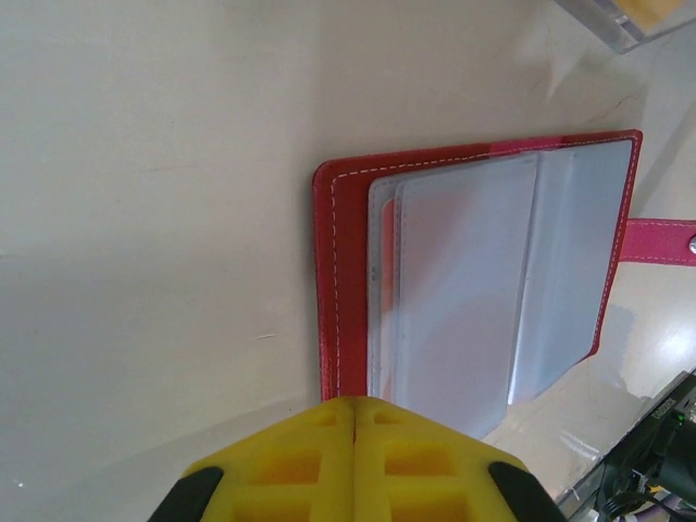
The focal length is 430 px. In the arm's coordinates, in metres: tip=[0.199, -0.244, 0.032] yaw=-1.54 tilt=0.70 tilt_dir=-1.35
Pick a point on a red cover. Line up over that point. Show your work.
Red cover: at (342, 179)
Going straight down, the gripper lands at: (320, 391)
Gap right in the image: about 0.005 m
Gap up in the image: about 0.051 m
Image right, in the arm's axes = (cos(yaw), sin(yaw)) = (cos(-1.54), sin(-1.54)) = (0.031, -1.000)
Image up, in the arm's axes = (-sin(yaw), cos(yaw)) = (1.000, 0.031)
Move = gap right * image right + gap up * image up = 0.005 * (0.031, -1.000) + 0.051 * (1.000, 0.031) = (0.051, -0.003) m
Target = tip + move = (0.199, -0.244) + (0.051, -0.003) = (0.250, -0.247) m
Length of the move = sqrt(0.051^2 + (-0.003)^2) = 0.051 m
Lined up to begin with (within 0.02 m)? 0.051 >= 0.02, so no
